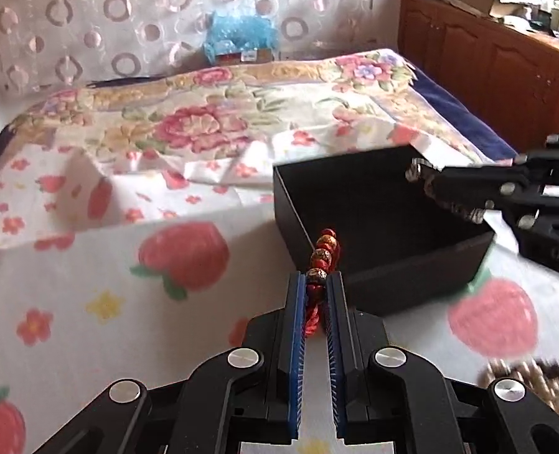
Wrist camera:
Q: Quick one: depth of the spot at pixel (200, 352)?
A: Around 24.3 centimetres.
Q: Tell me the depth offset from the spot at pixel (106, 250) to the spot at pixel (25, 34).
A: Something like 119.5 centimetres.
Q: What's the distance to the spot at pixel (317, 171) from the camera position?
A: 31.2 centimetres.
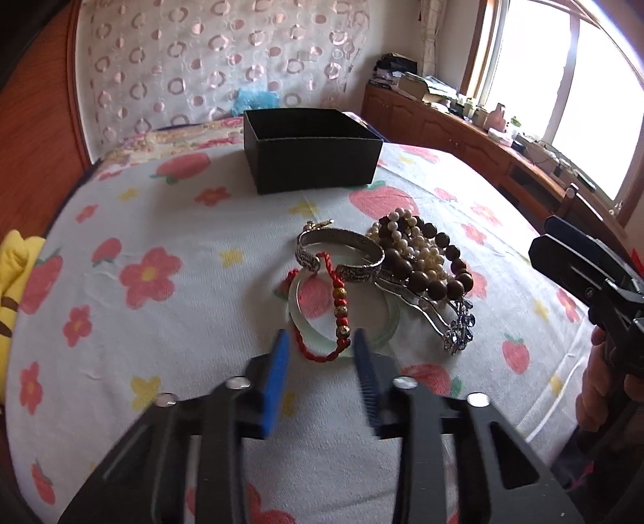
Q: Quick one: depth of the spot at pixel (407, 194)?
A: Around 26.5 centimetres.
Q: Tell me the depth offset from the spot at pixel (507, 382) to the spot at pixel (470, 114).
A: Something like 114.6 centimetres.
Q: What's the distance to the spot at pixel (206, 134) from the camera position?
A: 100.1 centimetres.
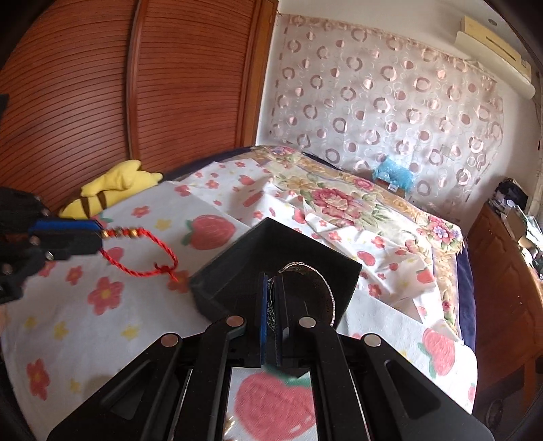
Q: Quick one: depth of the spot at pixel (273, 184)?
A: Around 96.3 centimetres.
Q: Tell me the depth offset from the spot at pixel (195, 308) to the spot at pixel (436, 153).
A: Something like 110.4 centimetres.
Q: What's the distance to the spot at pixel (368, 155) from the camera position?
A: 171.9 centimetres.
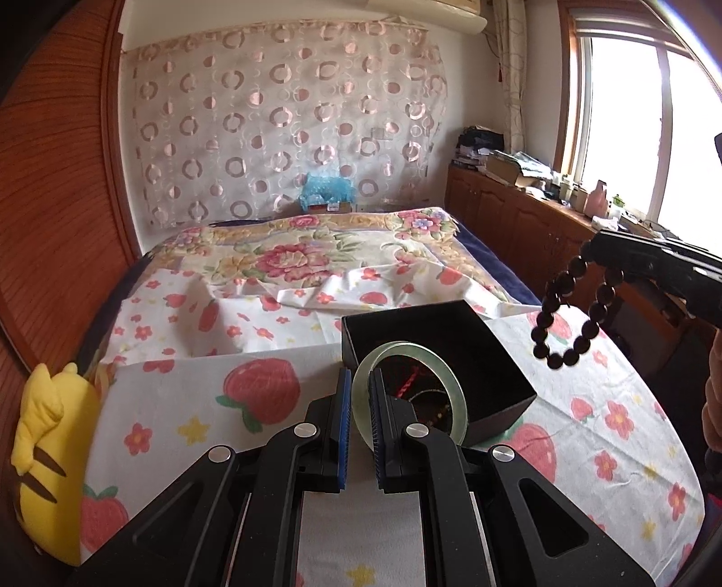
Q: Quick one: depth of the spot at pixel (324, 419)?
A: Around 8.8 centimetres.
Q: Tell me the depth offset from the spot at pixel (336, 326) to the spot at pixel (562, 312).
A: Something like -34.7 centimetres.
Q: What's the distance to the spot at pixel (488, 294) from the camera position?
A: 69.5 centimetres.
